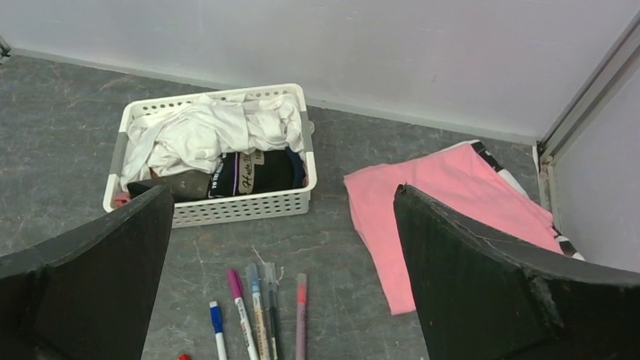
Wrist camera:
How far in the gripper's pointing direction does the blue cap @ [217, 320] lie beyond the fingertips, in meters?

0.061 m.

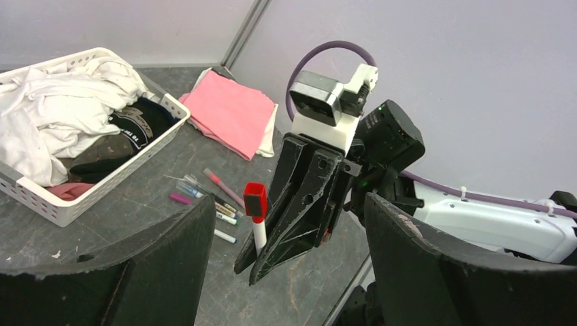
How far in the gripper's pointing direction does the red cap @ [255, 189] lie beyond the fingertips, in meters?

0.032 m.

